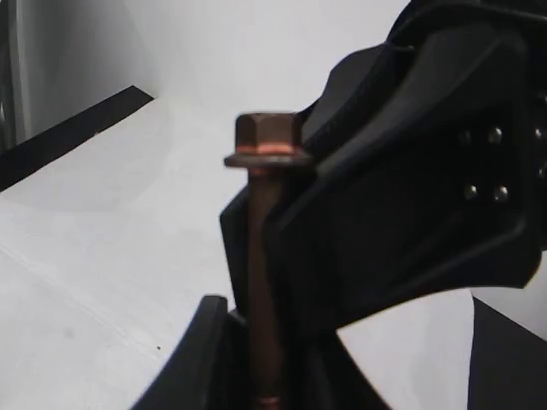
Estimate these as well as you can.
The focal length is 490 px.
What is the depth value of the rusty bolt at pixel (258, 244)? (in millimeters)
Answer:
The depth is 94 mm.
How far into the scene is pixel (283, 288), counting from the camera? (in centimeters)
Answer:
It's 9.4 cm away.
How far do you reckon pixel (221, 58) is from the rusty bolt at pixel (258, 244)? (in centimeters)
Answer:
Looks like 56.8 cm.
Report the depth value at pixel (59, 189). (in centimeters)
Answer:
I'd say 52.8 cm.
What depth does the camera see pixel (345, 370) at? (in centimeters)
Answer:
Roughly 8.3 cm.
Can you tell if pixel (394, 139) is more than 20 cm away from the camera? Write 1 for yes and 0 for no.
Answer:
0
